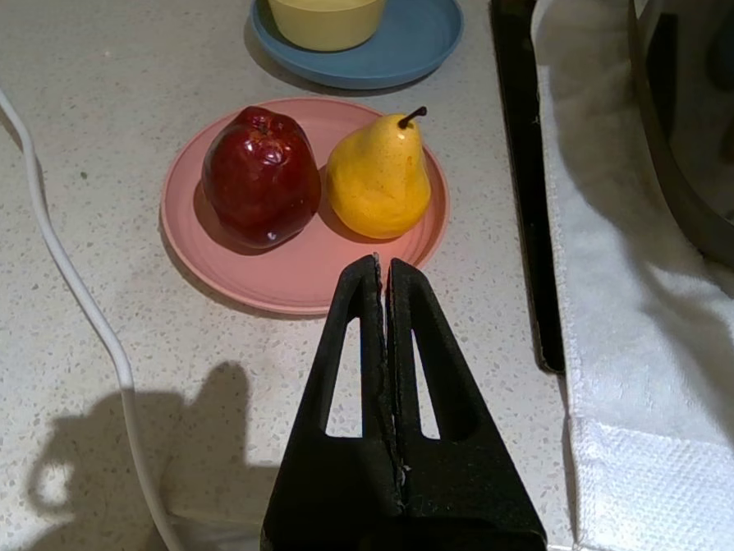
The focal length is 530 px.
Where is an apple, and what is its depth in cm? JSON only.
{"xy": [259, 163], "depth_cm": 30.5}
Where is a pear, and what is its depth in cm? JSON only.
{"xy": [376, 163], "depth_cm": 31.6}
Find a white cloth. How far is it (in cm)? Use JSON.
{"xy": [708, 354], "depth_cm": 32.2}
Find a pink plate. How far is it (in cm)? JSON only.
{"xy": [281, 280], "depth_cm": 34.0}
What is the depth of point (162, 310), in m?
0.33
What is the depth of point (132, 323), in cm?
32.4
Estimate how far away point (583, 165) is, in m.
0.40
